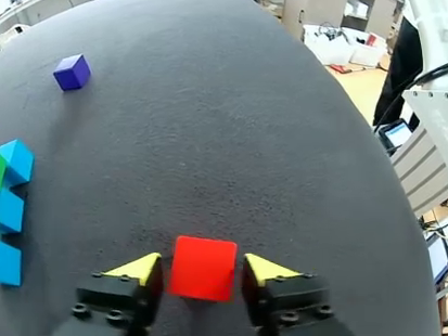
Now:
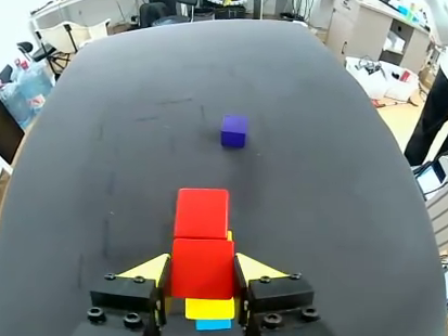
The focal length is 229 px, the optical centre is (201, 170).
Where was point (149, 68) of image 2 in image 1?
[43, 44]
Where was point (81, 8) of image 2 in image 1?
[39, 11]
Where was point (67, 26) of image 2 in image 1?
[19, 28]
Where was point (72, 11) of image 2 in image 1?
[31, 15]
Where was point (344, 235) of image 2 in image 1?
[188, 171]
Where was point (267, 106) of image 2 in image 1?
[129, 45]
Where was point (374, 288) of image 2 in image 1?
hidden
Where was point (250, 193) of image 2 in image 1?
[70, 130]
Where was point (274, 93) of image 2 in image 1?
[144, 32]
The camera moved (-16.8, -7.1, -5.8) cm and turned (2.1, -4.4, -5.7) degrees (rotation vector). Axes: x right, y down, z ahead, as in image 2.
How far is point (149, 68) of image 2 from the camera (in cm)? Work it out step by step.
Same point in image 1: (43, 44)
Lens distortion: too large to triangulate
Depth by eye ≈ 42.7 cm
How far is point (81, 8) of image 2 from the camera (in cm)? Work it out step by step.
Same point in image 1: (39, 11)
Lens distortion: too large to triangulate
Depth by eye ≈ 216.7 cm
